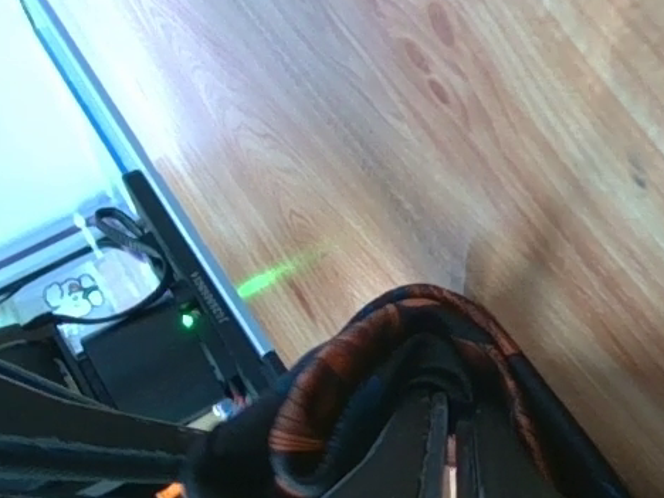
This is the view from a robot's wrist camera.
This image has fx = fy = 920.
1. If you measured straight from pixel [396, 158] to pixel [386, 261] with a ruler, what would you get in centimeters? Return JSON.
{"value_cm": 3.7}
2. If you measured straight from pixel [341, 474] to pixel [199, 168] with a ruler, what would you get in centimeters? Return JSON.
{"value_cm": 21.4}
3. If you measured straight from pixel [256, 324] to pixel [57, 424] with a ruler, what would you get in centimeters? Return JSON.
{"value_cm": 28.6}
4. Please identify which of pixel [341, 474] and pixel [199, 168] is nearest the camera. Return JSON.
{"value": "pixel [341, 474]"}
